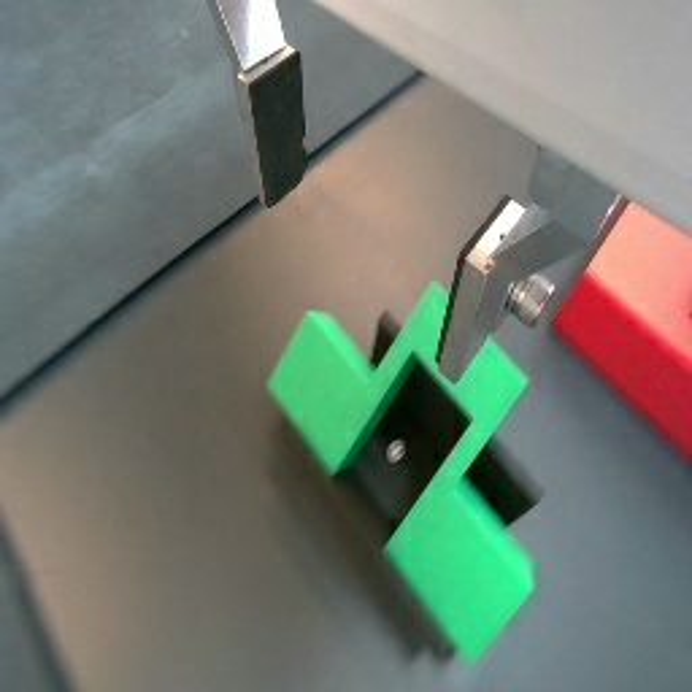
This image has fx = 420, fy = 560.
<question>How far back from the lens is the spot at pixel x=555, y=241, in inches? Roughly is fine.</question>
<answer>4 inches</answer>
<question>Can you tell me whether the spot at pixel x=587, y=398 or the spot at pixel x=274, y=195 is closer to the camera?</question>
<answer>The spot at pixel x=274, y=195</answer>
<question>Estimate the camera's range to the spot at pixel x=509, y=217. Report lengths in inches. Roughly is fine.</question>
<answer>4 inches</answer>
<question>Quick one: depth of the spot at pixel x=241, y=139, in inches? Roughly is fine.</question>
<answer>14 inches</answer>
